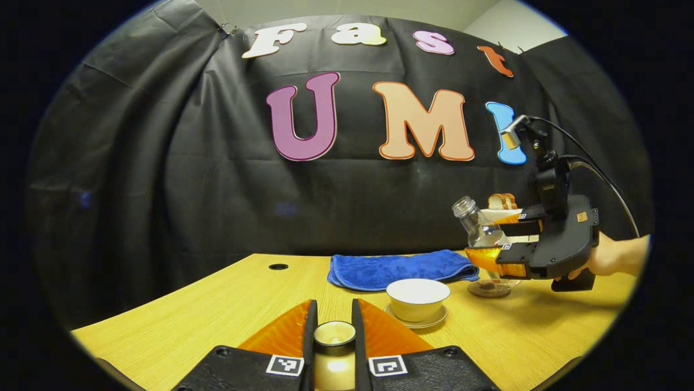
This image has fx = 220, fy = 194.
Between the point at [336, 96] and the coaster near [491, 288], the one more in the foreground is the coaster near [491, 288].
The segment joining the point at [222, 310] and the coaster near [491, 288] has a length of 45.3 centimetres.
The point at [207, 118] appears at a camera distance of 55.7 centimetres.
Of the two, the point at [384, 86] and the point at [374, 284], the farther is the point at [384, 86].
